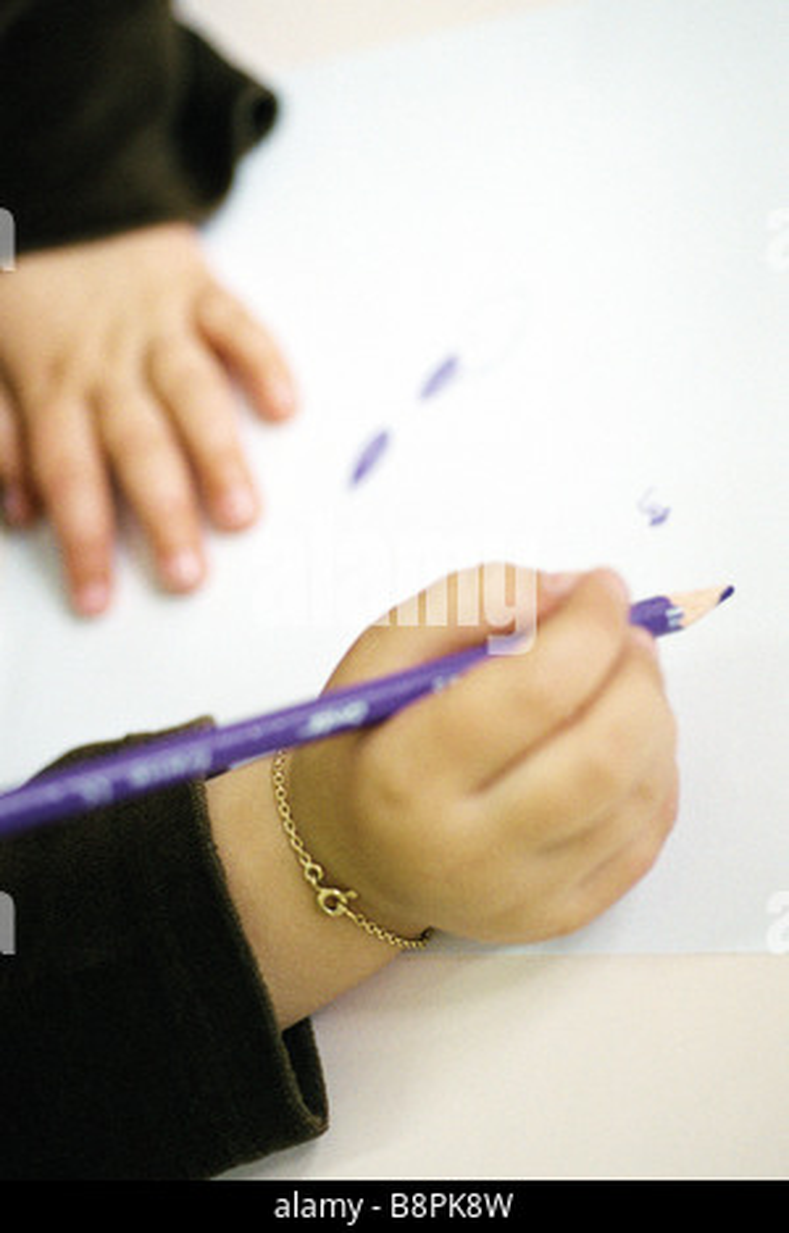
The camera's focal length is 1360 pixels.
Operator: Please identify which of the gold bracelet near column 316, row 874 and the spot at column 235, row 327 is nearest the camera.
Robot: The gold bracelet near column 316, row 874
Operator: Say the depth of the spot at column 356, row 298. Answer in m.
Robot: Approx. 0.343 metres
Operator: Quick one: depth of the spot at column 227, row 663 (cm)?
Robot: Approx. 29.8 centimetres
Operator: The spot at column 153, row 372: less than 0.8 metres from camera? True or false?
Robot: True
